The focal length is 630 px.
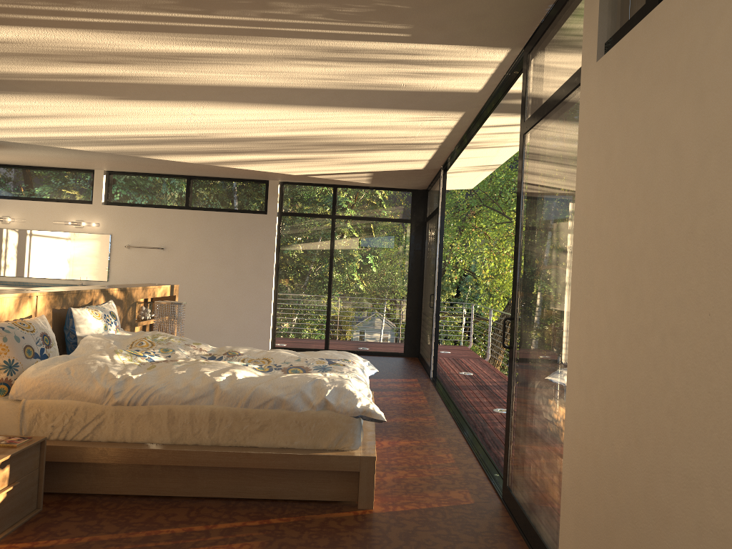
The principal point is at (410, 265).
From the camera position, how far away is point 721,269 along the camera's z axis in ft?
4.48

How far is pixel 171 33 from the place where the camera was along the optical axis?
2.80m

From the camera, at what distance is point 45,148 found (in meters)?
4.81

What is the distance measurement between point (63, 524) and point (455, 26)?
115 inches

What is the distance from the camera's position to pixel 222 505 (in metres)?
3.16

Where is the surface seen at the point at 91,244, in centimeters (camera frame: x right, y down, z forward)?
(-451, -29, 894)

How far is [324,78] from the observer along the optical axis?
3.65 metres

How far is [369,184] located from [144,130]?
4.15 metres

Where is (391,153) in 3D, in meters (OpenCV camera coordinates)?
(-0.18, -1.10, 6.21)

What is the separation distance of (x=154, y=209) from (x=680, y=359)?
343 inches

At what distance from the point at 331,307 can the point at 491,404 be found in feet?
12.5

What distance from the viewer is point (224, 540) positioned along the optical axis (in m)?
2.75

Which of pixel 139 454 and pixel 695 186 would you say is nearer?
pixel 695 186

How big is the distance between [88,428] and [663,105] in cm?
303

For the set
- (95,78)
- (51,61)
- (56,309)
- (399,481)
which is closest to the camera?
(51,61)

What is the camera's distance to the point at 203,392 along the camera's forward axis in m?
3.30

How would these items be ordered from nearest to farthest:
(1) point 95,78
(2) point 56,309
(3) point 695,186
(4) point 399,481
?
(3) point 695,186
(1) point 95,78
(4) point 399,481
(2) point 56,309

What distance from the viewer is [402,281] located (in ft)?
30.7

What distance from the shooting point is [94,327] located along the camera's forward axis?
422 cm

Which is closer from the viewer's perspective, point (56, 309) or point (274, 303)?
point (56, 309)

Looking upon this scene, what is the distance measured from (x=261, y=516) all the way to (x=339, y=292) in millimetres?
6304

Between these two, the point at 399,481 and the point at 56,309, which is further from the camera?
the point at 56,309

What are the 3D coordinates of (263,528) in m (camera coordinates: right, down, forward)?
(-0.67, 1.21, 2.90)
